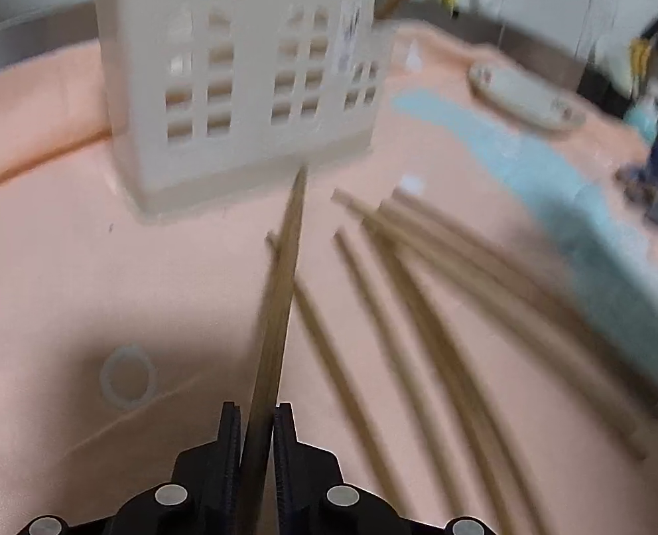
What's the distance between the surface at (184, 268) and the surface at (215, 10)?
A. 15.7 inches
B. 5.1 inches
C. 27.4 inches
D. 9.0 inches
B

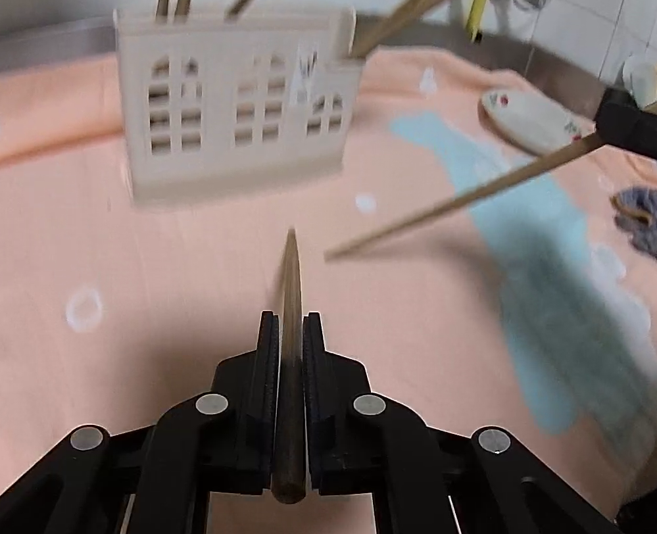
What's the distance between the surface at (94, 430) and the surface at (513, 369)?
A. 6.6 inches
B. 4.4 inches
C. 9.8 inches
C

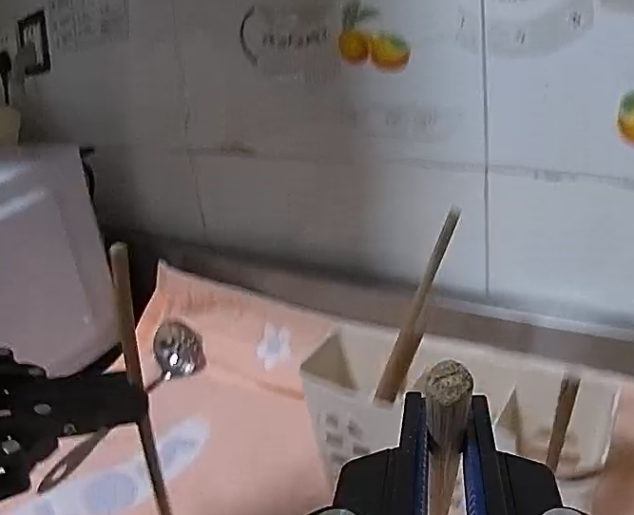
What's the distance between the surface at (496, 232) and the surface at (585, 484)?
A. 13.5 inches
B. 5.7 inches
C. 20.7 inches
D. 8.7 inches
D

